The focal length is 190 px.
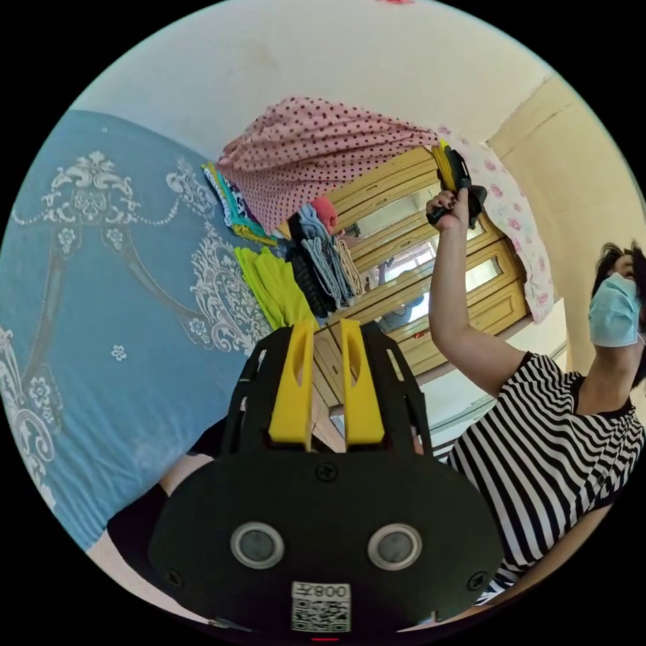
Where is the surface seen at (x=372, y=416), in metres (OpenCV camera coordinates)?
(0.019, 0.036, 0.066)

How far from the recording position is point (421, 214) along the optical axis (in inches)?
48.54

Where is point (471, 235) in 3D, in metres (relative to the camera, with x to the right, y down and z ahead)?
(1.179, -0.711, 1.161)

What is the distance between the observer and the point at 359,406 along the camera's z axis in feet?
0.231

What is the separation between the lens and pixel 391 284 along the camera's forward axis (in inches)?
56.58

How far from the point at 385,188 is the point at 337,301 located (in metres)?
1.030

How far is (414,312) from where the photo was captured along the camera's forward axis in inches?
57.64

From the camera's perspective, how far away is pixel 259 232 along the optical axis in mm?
705

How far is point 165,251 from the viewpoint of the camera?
31.8 cm

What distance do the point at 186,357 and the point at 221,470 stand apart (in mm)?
327

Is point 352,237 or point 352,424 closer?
point 352,424

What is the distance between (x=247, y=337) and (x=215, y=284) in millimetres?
160

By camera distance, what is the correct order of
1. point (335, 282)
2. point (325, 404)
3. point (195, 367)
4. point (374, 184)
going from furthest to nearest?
point (325, 404)
point (374, 184)
point (335, 282)
point (195, 367)

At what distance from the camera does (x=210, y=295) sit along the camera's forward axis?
40.7 centimetres

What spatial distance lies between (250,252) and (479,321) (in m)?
1.754

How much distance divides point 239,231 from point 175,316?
0.446 m

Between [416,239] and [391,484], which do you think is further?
[416,239]

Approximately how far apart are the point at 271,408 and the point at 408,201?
1686mm

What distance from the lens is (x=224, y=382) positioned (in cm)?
34.3

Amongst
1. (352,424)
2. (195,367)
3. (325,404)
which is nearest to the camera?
(352,424)

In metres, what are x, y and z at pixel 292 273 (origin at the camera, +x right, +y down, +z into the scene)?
(-0.136, -0.221, 0.832)

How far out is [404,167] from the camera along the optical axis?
1.129 m

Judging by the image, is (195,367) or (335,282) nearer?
(195,367)
